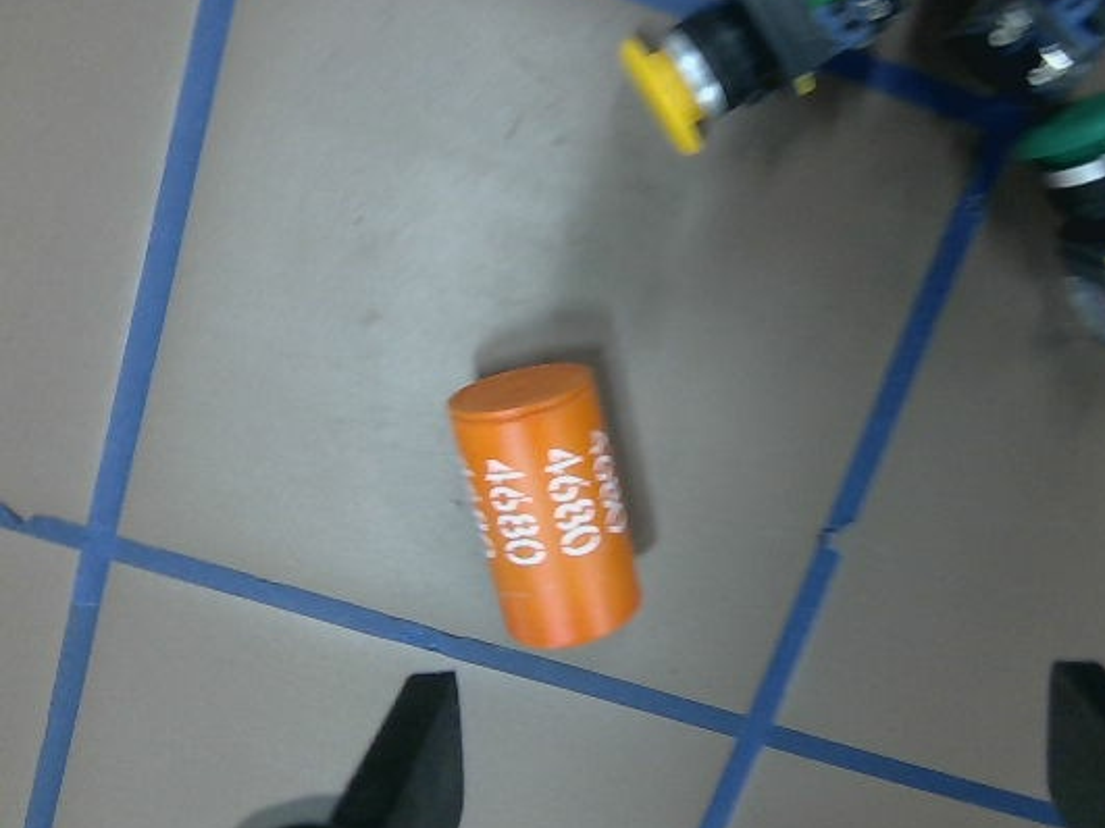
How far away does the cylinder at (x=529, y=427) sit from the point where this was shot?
Approximately 28.8 centimeters.
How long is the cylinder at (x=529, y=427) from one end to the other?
Estimated 8.8 centimeters.
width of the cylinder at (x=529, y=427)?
I'd estimate 4.6 centimeters.
